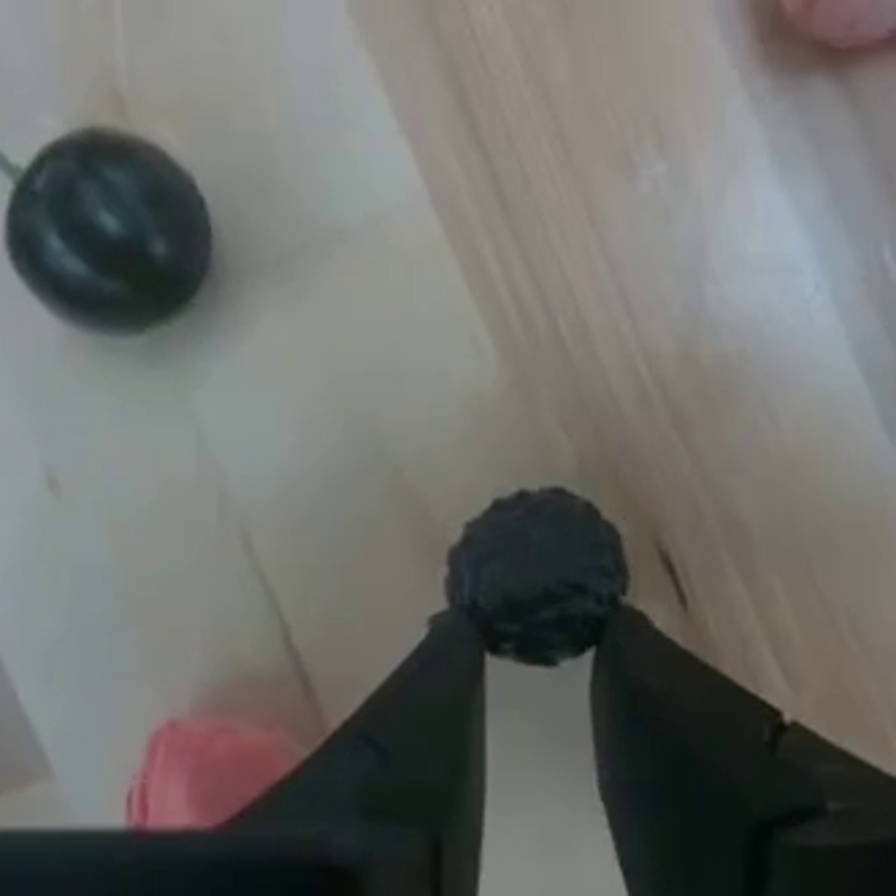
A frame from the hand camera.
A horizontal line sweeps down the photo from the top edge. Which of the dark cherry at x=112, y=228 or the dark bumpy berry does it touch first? the dark cherry
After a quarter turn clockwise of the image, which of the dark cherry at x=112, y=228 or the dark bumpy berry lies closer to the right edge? the dark cherry
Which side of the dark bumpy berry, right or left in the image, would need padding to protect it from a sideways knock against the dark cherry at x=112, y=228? left
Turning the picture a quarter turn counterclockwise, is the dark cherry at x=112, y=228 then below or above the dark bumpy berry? below
